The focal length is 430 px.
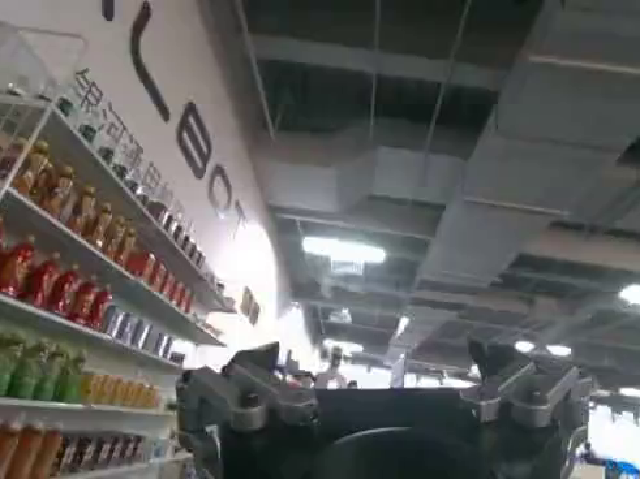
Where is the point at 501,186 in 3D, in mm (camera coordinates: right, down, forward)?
(1726, -502, 3978)

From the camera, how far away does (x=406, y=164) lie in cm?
476.5

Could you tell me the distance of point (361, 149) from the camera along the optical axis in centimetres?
475.9

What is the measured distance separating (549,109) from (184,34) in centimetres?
261.8

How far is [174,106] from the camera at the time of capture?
10.107 feet

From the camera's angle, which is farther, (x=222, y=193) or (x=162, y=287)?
(x=222, y=193)

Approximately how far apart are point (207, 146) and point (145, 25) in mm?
1280

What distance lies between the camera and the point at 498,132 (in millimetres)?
3316

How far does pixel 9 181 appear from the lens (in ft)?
4.57

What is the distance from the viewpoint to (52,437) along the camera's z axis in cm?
185.5

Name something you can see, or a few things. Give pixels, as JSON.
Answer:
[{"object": "ceiling lights", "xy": [346, 246]}]

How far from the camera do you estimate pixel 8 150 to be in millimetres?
1569

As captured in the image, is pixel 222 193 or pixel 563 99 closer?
pixel 563 99

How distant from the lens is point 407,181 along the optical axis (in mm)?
5055

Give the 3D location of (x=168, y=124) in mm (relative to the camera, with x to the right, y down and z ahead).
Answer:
(-1024, -785, 3051)

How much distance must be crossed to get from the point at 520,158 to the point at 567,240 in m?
2.62

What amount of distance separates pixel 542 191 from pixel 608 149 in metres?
0.76
